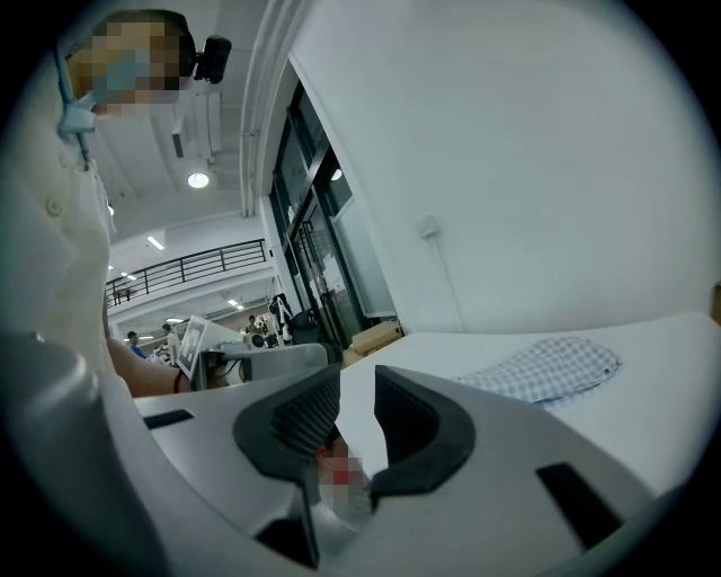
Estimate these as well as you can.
Report the depth value at point x=380, y=247. Measure in metres.

1.00 m

how much further is point x=329, y=292 than point x=353, y=316 from the cam
Measure in metres.

0.48 m

Could you figure out which of point x=265, y=257 and point x=432, y=247 is farther away?

point x=265, y=257

